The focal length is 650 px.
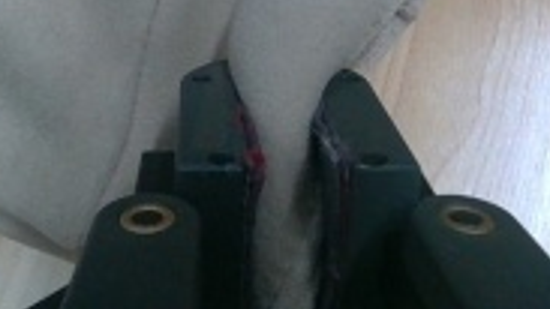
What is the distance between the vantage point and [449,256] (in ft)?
0.23

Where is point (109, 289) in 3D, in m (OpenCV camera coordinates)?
(-0.015, 0.012, 0.061)

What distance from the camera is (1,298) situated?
0.19 metres

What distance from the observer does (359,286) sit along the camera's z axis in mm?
81

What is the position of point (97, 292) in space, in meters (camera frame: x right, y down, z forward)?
(-0.017, 0.013, 0.060)

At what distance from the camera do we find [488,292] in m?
0.06

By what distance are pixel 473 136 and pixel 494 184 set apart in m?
0.01

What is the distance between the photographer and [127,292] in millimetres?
61

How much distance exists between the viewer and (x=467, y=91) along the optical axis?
194 millimetres

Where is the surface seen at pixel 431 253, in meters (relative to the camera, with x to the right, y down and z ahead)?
(0.016, 0.010, 0.070)

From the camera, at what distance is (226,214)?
0.253 ft

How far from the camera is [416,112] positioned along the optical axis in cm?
19.4

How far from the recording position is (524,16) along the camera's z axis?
0.20 meters
